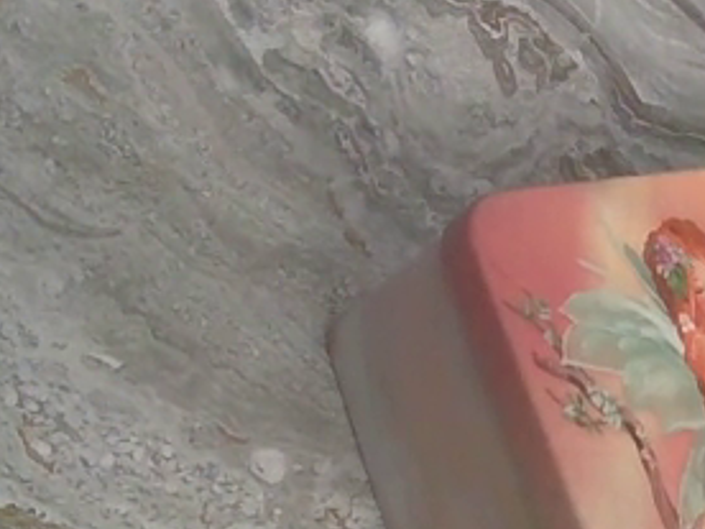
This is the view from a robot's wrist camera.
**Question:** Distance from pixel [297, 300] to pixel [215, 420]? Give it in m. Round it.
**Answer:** ~0.05 m.

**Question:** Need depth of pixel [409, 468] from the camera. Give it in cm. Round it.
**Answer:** ~28 cm.

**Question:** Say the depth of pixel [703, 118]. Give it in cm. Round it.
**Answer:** ~46 cm.

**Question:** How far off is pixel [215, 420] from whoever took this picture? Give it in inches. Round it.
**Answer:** ~11 in.

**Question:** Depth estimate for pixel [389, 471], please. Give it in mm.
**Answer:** ~293 mm.

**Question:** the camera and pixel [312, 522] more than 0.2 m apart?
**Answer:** Yes.

